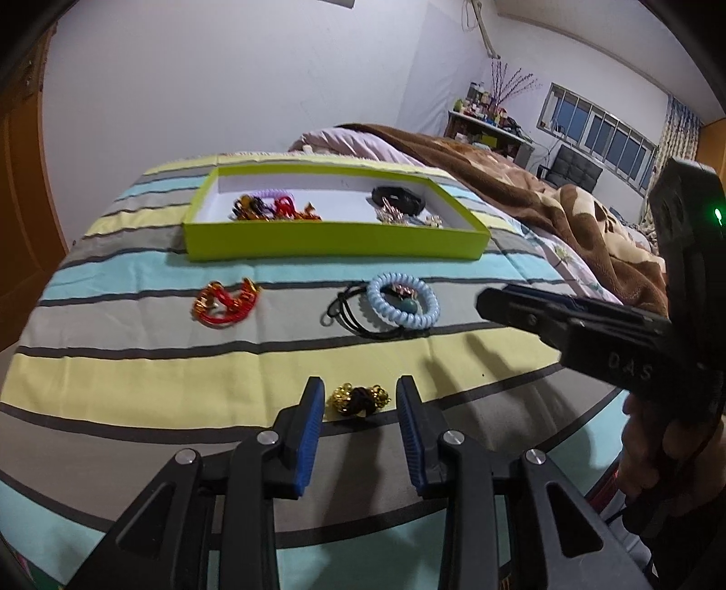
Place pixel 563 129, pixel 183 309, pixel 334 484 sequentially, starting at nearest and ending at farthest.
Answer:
pixel 334 484, pixel 183 309, pixel 563 129

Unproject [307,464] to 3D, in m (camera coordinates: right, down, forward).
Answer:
(-0.015, 0.046, 0.075)

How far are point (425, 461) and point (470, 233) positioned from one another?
0.23 metres

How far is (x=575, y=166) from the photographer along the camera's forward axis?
1562 millimetres

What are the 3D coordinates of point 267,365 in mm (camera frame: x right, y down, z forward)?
(-49, 29, 144)

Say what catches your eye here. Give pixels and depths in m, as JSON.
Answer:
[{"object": "small gold-and-black ornament", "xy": [361, 400], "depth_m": 0.128}, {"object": "green box", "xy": [336, 243], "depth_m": 0.214}, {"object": "brown blanket", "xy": [567, 213], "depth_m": 0.593}, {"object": "red knot ornament", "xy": [225, 304], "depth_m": 0.157}]

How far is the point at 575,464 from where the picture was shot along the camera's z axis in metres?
0.12

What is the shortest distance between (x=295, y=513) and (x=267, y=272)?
0.518 feet

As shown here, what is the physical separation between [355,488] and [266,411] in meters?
0.06

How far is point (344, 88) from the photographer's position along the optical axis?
3.897ft

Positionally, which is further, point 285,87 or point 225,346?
point 285,87

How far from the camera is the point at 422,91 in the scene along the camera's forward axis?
1.54 metres

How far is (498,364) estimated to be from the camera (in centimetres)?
17.4

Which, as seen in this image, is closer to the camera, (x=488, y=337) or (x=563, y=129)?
(x=488, y=337)

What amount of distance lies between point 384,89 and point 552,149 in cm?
159.8

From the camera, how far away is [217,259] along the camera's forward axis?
19.3 centimetres

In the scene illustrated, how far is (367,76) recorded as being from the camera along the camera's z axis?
1.20 metres

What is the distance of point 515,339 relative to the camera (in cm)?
19.7
